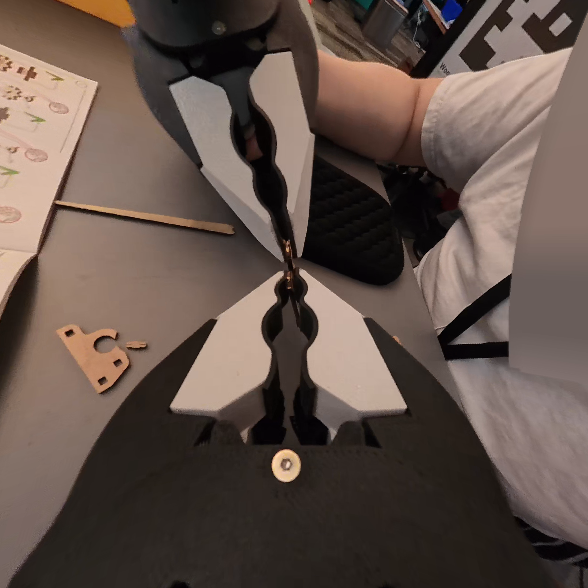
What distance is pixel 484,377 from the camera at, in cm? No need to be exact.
Roughly 24 centimeters.
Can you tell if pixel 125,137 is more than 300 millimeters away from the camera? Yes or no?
No.
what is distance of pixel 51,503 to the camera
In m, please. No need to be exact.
Roughly 0.10 meters from the viewpoint.
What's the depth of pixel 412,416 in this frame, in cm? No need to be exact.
Pixel 412,416 sits about 6 centimeters away.
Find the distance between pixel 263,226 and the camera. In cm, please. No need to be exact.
It's about 13 centimeters away.
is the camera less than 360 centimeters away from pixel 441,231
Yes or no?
Yes.
